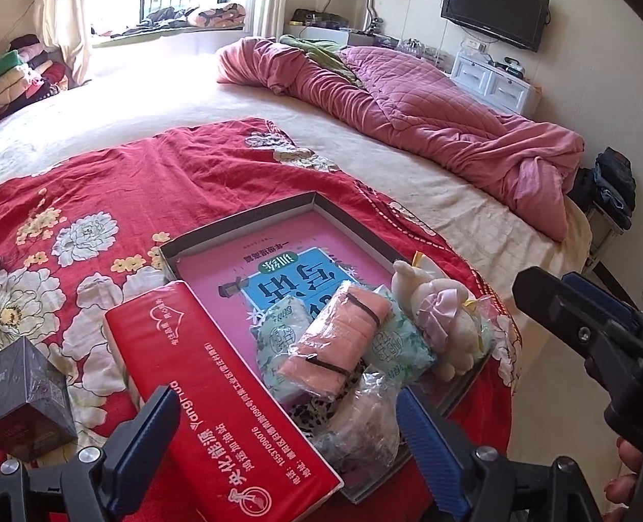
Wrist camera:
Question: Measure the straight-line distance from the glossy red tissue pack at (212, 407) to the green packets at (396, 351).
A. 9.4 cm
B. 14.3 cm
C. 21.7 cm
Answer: B.

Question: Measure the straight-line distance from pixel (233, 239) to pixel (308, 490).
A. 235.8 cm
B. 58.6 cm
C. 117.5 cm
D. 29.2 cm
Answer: D.

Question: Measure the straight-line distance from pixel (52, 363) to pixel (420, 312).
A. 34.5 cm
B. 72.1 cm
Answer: A.

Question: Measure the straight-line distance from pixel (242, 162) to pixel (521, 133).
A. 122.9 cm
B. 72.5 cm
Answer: B.

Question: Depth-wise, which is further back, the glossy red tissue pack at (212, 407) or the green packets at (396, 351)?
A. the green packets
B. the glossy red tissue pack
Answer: A.

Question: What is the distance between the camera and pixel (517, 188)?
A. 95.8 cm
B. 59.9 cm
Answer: B.

